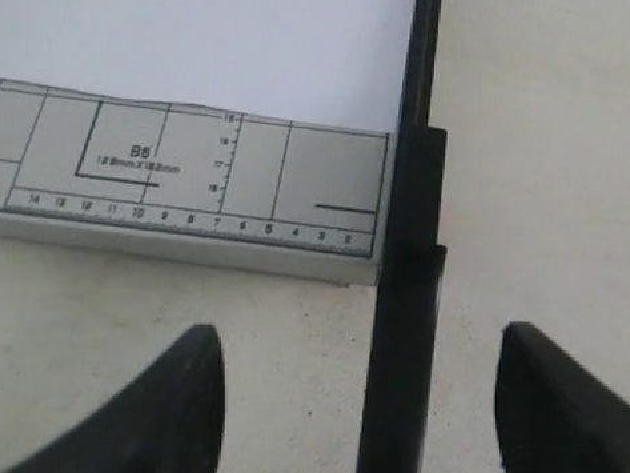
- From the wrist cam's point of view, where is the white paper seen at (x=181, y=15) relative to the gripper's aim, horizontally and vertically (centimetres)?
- Left: 7.6 centimeters, up: 4.5 centimeters
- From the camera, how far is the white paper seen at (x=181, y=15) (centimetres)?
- 28.4 centimeters
